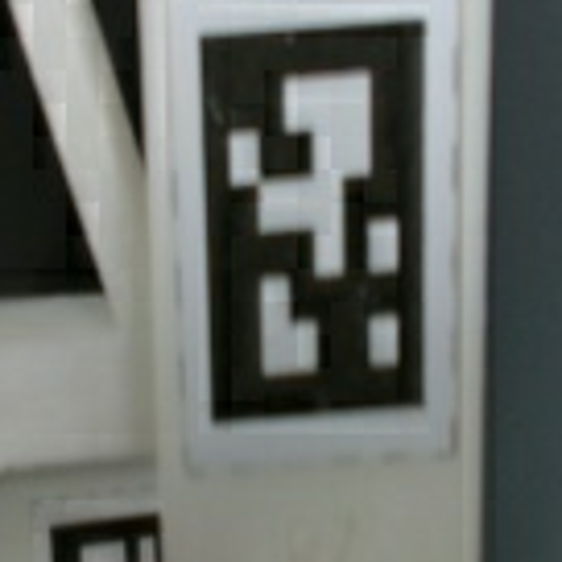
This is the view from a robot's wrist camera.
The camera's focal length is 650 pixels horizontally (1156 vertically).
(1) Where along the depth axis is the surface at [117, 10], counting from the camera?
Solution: The camera is 7.7 in from the surface at [117, 10].
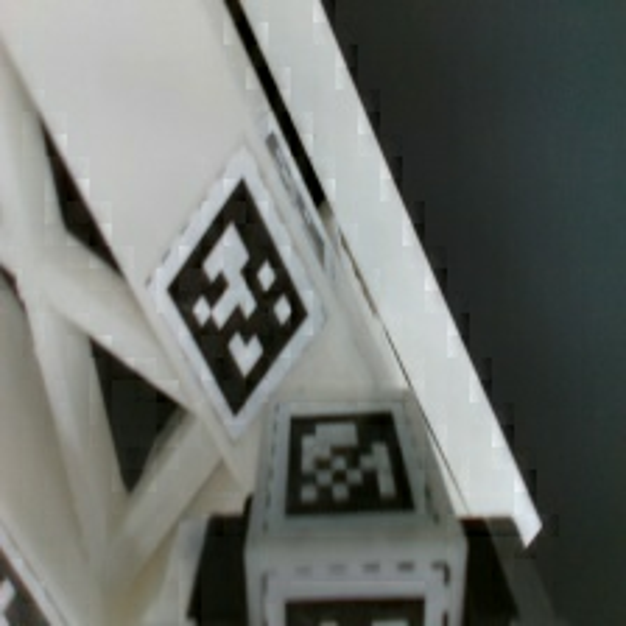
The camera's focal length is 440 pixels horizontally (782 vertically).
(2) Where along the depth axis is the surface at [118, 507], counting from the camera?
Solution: The camera is 4.6 in from the surface at [118, 507].
